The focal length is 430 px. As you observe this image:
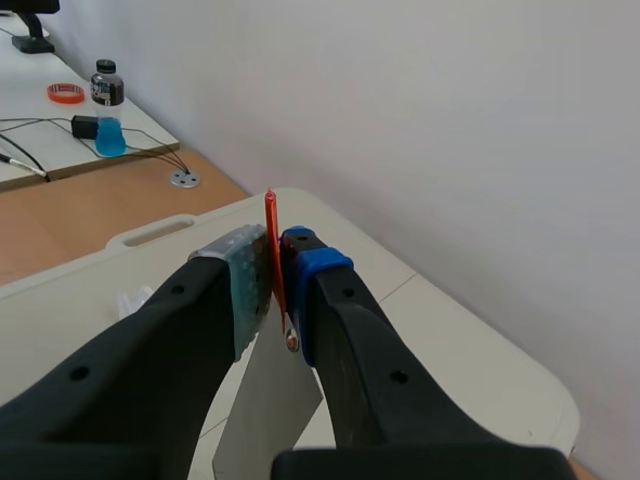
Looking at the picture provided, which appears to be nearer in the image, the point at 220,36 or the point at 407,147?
the point at 407,147

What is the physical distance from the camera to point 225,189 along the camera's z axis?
1.064 m

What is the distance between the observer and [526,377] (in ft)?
1.809

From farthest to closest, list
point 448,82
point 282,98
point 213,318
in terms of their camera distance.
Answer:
point 282,98 > point 448,82 > point 213,318

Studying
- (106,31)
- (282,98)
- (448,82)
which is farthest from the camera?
(106,31)

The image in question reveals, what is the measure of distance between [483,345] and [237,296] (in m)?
0.543

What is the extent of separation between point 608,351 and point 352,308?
724 mm

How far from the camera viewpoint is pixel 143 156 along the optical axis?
3.544 feet

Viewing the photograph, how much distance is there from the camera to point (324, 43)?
767mm

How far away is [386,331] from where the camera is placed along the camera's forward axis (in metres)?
0.077

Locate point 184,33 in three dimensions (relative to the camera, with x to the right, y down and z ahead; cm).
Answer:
(-32.7, -50.0, 100.5)

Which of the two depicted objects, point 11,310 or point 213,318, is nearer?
point 213,318

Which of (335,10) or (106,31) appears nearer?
(335,10)

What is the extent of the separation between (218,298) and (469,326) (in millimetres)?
562

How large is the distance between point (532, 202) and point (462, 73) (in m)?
0.220

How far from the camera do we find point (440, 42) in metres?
0.636

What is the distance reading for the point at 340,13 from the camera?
724 mm

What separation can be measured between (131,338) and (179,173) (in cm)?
105.7

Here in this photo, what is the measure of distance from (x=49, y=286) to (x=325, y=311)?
491mm

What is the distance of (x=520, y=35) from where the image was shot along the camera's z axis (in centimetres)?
56.5

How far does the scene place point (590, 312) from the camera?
639mm

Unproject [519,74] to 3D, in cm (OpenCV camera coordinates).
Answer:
(27.7, -23.1, 58.3)

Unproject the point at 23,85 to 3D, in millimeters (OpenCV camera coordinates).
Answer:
(-847, -442, 1179)
